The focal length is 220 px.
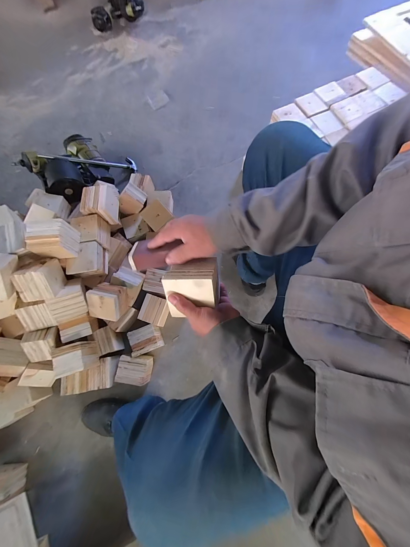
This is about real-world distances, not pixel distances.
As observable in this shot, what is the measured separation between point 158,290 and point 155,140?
752mm

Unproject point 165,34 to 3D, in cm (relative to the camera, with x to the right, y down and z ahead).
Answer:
(-23.6, -141.9, 130.8)

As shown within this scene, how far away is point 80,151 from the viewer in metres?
0.948

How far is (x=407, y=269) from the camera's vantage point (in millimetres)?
189

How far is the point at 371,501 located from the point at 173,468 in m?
0.269

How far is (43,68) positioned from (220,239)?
180.9cm

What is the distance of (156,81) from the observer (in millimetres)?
1182

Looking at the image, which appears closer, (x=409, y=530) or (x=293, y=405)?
(x=409, y=530)

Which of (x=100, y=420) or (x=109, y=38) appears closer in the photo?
(x=100, y=420)

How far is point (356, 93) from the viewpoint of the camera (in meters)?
0.817

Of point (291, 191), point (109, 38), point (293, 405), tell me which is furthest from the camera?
point (109, 38)

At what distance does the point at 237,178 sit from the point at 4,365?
1075 mm

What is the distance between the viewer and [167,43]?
130.9 cm

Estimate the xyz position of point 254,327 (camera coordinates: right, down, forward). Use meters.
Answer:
(0.088, 0.095, 0.391)

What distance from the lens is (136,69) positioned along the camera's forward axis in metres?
1.213

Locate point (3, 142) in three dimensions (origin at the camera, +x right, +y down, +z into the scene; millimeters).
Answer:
(-1004, -650, 1095)

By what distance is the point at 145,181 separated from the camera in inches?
36.31

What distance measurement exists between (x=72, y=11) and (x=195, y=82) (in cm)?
100.2

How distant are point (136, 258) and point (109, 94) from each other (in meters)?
1.210

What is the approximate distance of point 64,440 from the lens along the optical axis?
804 mm

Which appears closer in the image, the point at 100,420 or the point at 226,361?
the point at 226,361

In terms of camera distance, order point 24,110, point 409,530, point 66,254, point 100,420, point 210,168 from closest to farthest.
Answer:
point 409,530
point 66,254
point 100,420
point 210,168
point 24,110

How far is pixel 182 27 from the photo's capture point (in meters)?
1.300
